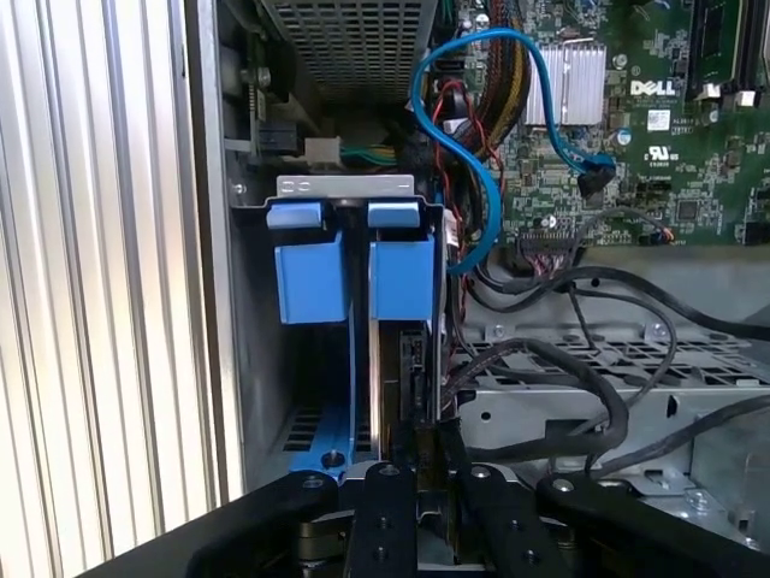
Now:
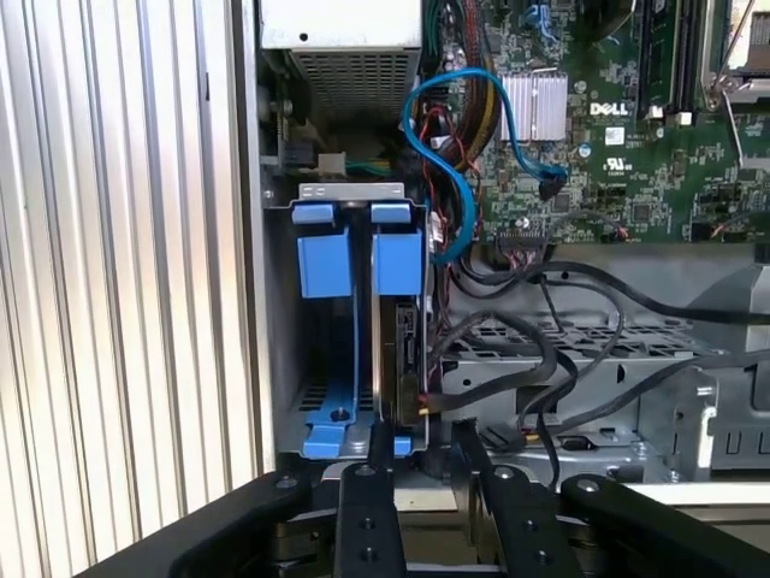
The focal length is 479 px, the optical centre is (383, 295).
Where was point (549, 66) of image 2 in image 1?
[583, 36]
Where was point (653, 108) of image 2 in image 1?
[709, 87]
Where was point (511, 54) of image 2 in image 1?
[539, 22]
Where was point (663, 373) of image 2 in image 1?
[730, 411]
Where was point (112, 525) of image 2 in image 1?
[82, 560]
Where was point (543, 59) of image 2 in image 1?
[576, 28]
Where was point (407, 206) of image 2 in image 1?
[415, 205]
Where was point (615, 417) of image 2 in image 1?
[665, 458]
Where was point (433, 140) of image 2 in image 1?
[447, 123]
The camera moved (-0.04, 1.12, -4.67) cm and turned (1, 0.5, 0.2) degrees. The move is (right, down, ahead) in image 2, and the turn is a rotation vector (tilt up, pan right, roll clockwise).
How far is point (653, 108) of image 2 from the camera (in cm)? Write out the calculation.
In image 1: (709, 87)
Lens distortion: small
Without the rotation = (709, 87) rotated by (-1, -0.5, -0.2) degrees = (700, 97)
Shift in x = 700 - 653 = 47 px
Pixels from centre = 700 - 383 = 317 px
Depth = (focal length × move right - pixels from centre × move ahead) / shift = (479 × (-0.04) - 317 × (-4.67)) / 47 = (-19.16 - (-1480.39)) / 47 = 1461.23 / 47 = 31.1 cm
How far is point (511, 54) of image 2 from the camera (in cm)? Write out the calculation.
In image 1: (539, 22)
Lens distortion: small
Without the rotation = (539, 22) rotated by (-1, -0.5, -0.2) degrees = (532, 33)
Shift in x = 532 - 511 = 21 px
Pixels from centre = 532 - 383 = 149 px
Depth = (focal length × move right - pixels from centre × move ahead) / shift = (479 × (-0.04) - 149 × (-4.67)) / 21 = (-19.16 - (-695.83)) / 21 = 676.67 / 21 = 32.2 cm
